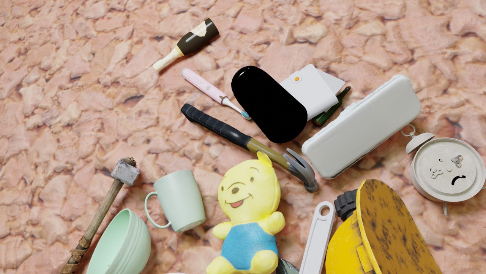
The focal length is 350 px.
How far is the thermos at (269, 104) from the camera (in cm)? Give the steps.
Edge pixels: (236, 72), (298, 135)
Real size across the line of sight ≈ 17.6 cm
Apparent size = √((298 - 236)² + (135 - 72)²) = 88 px
Distance from the camera = focal length · real size / apparent size = 350 · 17.6 / 88 = 70.0 cm
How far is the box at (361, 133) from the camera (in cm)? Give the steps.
Edge pixels: (311, 165), (412, 89)
Real size across the line of sight ≈ 21.6 cm
Apparent size = √((412 - 311)² + (165 - 89)²) = 126 px
Distance from the camera = focal length · real size / apparent size = 350 · 21.6 / 126 = 60.0 cm
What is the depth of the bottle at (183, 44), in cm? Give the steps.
Edge pixels: (155, 70), (214, 24)
Real size across the line of sight ≈ 18.6 cm
Apparent size = √((214 - 155)² + (70 - 24)²) = 75 px
Distance from the camera = focal length · real size / apparent size = 350 · 18.6 / 75 = 86.8 cm
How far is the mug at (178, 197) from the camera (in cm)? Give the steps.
Edge pixels: (164, 176), (183, 232)
Real size across the line of sight ≈ 11.5 cm
Apparent size = √((183 - 164)² + (232 - 176)²) = 59 px
Distance from the camera = focal length · real size / apparent size = 350 · 11.5 / 59 = 68.2 cm
